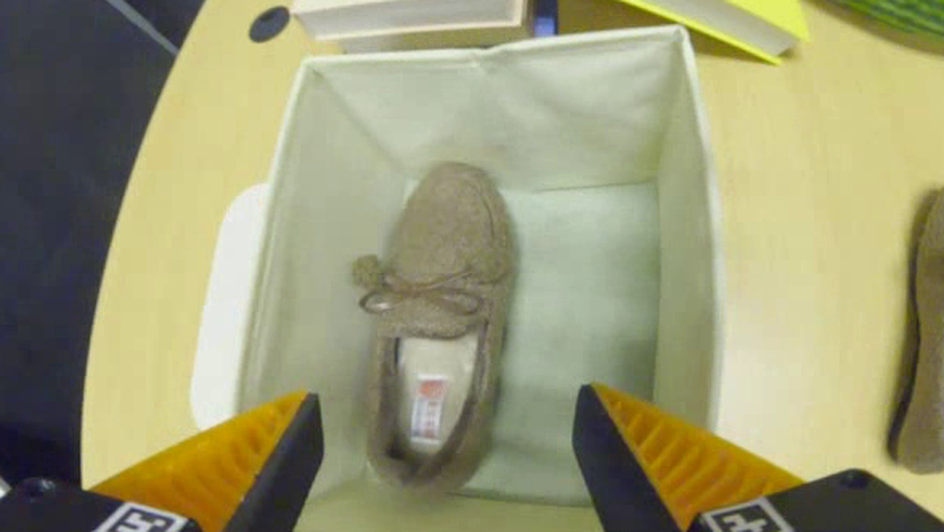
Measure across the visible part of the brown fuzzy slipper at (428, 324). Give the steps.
Actual size: about 7.9 cm
Edges: (376, 317), (503, 335)
Apparent size = sqrt((503 - 376)^2 + (335 - 317)^2) = 128 px
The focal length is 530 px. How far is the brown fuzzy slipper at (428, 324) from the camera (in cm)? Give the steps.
Distance from the camera = focal length * actual size / apparent size = 530 * 7.9 / 128 = 32.7 cm
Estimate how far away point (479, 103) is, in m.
0.279
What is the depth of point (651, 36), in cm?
20.9
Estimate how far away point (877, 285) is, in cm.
27.7
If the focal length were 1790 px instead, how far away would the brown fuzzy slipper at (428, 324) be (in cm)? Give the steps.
Distance from the camera = focal length * actual size / apparent size = 1790 * 7.9 / 128 = 110.5 cm
